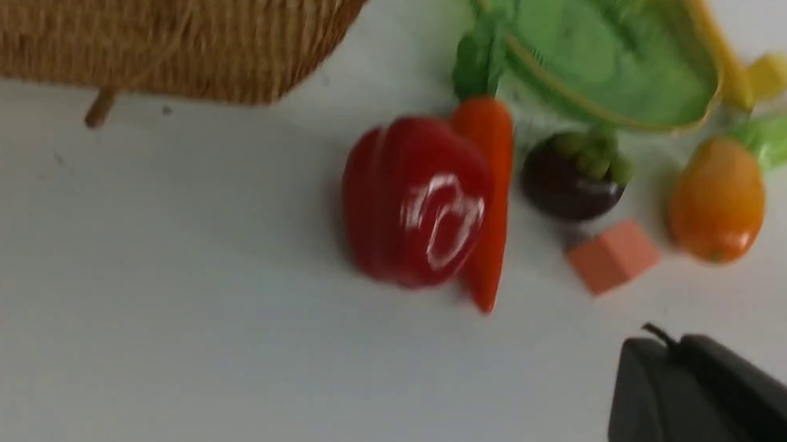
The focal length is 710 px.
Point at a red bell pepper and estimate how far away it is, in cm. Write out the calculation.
Position in the image: (417, 182)
Edges: (393, 281), (434, 119)
Span in pixels = sqrt((434 - 393)^2 + (281 - 119)^2) = 167 px
True span ≈ 8.6 cm
Distance = focal length * true span / span in pixels = 710 * 8.6 / 167 = 36.6 cm
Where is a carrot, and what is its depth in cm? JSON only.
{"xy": [480, 121], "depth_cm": 43.3}
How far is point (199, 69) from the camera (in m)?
0.347
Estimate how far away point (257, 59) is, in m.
0.345
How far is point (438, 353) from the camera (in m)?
0.400
